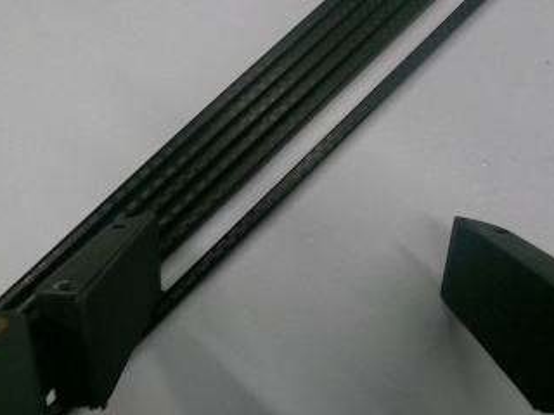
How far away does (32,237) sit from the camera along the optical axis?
10.6 cm

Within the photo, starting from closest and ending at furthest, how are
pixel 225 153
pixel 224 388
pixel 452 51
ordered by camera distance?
pixel 224 388 → pixel 225 153 → pixel 452 51

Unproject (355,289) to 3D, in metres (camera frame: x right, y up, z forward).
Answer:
(0.022, -0.023, 0.105)

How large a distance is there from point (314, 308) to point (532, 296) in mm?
52

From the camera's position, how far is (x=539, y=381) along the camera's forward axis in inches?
2.57

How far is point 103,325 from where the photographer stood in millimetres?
62

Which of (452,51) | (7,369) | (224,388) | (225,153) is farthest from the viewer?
(452,51)

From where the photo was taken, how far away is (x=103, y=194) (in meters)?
0.113

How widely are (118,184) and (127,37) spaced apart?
6.1cm

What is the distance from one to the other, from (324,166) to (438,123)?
1.68 inches

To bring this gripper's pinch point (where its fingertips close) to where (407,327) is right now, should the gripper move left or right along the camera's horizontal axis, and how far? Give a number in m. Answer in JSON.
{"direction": "right", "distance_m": 0.030}

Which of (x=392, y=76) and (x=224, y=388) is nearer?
(x=224, y=388)

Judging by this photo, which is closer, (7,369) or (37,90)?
(7,369)

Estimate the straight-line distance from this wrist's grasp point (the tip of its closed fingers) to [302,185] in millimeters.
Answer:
14

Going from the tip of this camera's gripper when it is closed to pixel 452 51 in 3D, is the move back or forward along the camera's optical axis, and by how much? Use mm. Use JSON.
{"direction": "forward", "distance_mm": 28}

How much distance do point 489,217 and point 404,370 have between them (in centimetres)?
5.3

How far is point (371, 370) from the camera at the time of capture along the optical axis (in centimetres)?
9.8

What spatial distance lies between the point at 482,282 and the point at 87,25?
15.4 cm

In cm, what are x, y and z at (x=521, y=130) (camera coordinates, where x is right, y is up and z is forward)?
(8.2, 2.6, 12.8)

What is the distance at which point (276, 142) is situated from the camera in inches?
4.63

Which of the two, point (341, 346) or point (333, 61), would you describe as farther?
point (333, 61)

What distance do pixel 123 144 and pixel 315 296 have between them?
3.01 inches

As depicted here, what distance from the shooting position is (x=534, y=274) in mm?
66

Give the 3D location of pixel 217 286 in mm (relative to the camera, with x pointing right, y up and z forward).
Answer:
(-17, -22, 104)

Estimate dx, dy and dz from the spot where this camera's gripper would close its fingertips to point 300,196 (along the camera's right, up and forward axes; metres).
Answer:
(0.002, 0.010, 0.003)

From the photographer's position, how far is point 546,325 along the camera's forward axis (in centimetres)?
6.4

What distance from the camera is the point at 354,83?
5.24 inches
